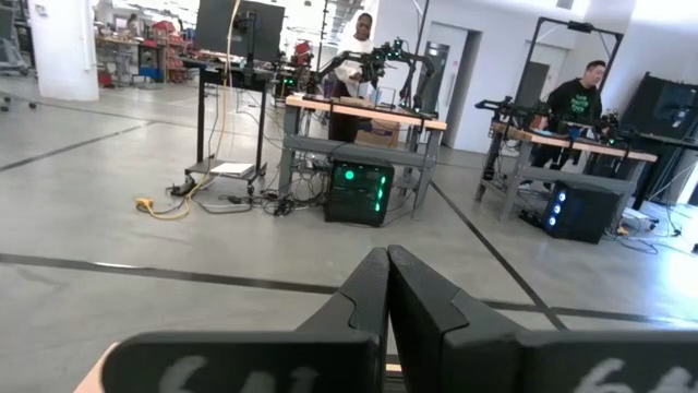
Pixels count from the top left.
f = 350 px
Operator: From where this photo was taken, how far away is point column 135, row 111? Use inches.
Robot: around 194.9 in
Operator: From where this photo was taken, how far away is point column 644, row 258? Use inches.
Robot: around 116.0 in
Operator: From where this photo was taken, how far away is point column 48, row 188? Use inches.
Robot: around 94.2 in
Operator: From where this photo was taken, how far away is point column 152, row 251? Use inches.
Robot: around 75.2 in
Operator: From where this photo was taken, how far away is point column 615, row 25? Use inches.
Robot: around 174.8 in
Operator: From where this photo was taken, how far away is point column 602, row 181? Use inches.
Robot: around 121.5 in
